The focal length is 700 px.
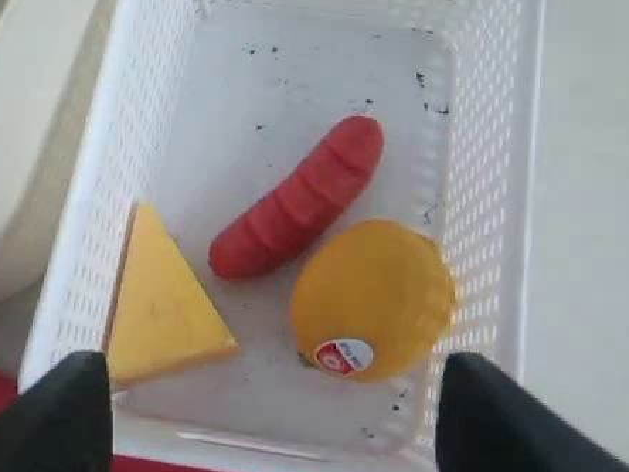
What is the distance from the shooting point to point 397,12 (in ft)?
1.04

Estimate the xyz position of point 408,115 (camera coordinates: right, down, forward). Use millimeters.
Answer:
(43, -55, 320)

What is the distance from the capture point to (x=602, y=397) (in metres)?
0.30

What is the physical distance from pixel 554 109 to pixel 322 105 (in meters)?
0.11

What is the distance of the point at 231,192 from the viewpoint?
0.31m

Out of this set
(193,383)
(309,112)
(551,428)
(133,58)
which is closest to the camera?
(551,428)

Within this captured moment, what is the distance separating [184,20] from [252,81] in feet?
0.13

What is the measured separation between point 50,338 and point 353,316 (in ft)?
0.33

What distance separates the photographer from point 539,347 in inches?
12.06

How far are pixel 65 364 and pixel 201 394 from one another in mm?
185

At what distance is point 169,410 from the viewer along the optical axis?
283mm

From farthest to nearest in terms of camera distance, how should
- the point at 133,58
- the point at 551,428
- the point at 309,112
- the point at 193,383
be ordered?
the point at 309,112 → the point at 193,383 → the point at 133,58 → the point at 551,428

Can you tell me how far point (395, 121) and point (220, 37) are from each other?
0.09m

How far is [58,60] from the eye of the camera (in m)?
0.22

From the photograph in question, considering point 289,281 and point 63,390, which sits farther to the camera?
point 289,281

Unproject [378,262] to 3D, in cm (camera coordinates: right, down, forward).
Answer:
(2.3, 1.0, 25.2)

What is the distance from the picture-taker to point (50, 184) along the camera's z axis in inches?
9.60

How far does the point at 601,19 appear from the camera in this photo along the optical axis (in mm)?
346

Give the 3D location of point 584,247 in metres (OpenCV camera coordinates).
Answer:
(0.118, 0.005, 0.318)

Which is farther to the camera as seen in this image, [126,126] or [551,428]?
[126,126]

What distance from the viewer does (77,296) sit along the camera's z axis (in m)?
0.23

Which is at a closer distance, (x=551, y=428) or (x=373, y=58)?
(x=551, y=428)

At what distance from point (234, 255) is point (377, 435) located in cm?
9.3
